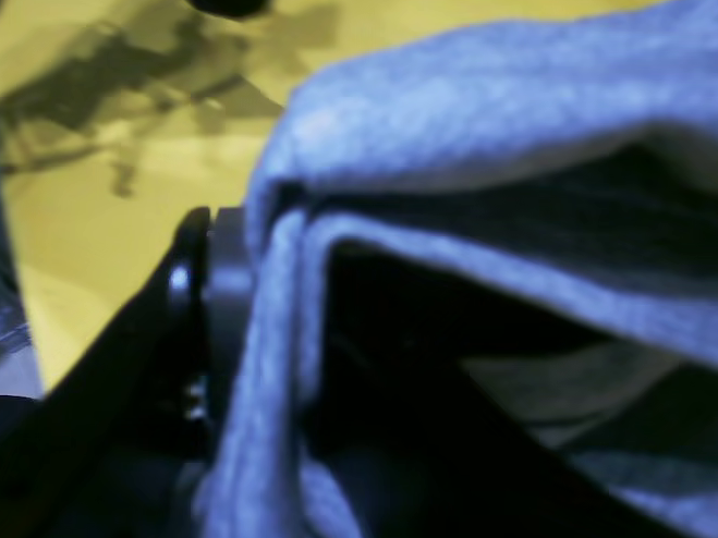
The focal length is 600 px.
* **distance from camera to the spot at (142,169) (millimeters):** 373
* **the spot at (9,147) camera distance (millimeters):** 392
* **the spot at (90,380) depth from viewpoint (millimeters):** 70
